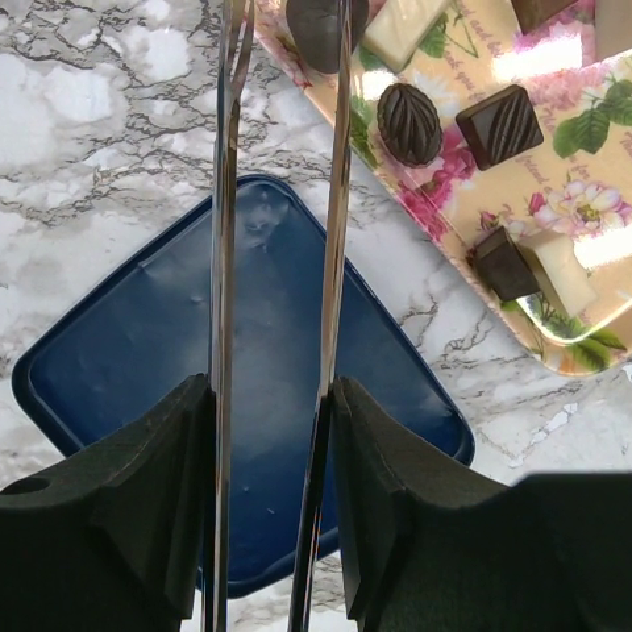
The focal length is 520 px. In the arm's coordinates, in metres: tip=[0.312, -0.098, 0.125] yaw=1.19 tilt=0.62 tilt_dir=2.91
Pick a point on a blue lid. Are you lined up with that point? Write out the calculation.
Blue lid: at (265, 329)
Where the gripper would land if lowered straight down: (304, 303)
Gap right in the picture ≈ -0.019 m
Gap up in the picture ≈ -0.014 m
Picture right, in the arm's axes = (cos(yaw), sin(yaw)) = (cos(1.19), sin(1.19)) = (0.372, 0.928)
Picture up, in the arm's axes = (-sin(yaw), cos(yaw)) = (-0.928, 0.372)
Move = gap right × picture right + gap up × picture up = -0.019 × (0.372, 0.928) + (-0.014) × (-0.928, 0.372) = (0.006, -0.023) m
Target = tip + move = (0.312, -0.098) + (0.006, -0.023) = (0.318, -0.121) m
Distance to move = √(0.006² + (-0.023)²) = 0.024 m
Lined up (within 0.02 m)? 0.024 ≥ 0.02, so no
